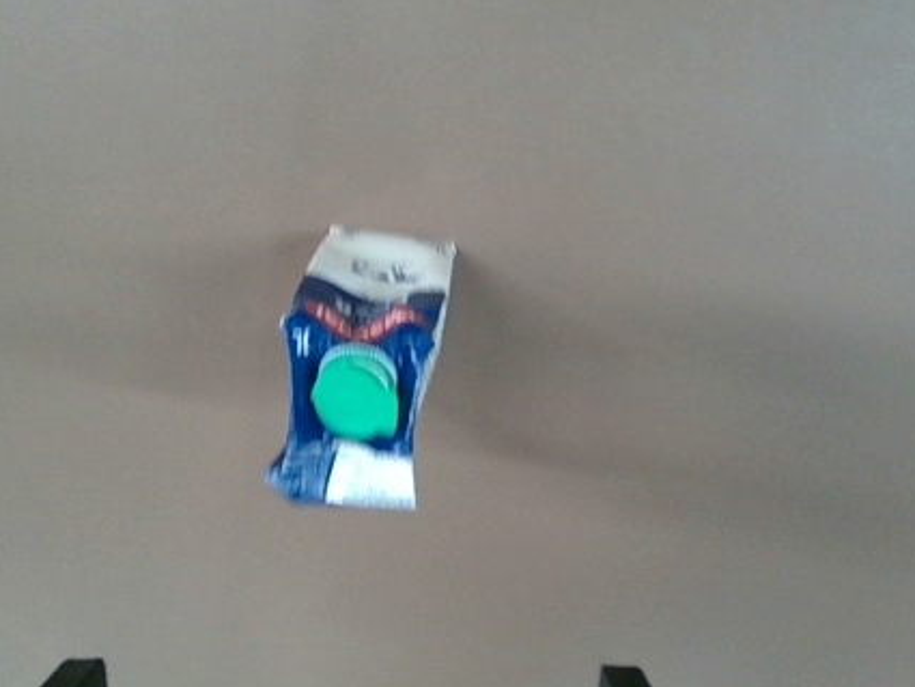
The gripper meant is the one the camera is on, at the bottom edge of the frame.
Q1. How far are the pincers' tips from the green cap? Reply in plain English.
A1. Distance from the claw tips to the green cap is estimated at 7 inches.

